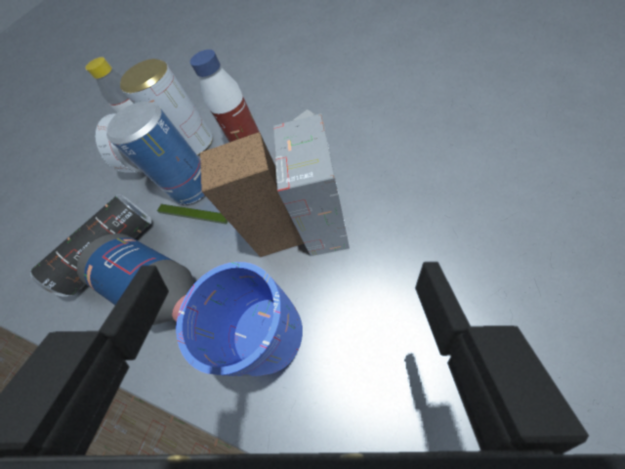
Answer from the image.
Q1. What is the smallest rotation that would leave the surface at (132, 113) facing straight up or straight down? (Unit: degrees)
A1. 0

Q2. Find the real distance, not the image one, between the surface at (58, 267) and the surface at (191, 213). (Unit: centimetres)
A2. 16

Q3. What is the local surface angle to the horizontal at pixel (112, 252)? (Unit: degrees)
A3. 18

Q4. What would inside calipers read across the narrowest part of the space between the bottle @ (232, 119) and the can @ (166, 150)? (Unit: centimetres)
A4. 5

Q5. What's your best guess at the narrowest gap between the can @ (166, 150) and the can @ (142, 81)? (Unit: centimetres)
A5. 3

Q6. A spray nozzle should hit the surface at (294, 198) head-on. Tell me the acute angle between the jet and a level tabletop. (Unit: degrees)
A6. 0

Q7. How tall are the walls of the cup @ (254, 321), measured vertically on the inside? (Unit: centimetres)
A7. 8

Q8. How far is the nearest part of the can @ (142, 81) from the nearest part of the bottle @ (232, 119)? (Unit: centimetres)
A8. 5

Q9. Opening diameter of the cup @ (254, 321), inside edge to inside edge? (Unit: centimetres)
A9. 7

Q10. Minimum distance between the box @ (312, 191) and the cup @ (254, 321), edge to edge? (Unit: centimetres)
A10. 5

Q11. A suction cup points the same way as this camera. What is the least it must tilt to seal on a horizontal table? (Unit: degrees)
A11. 31

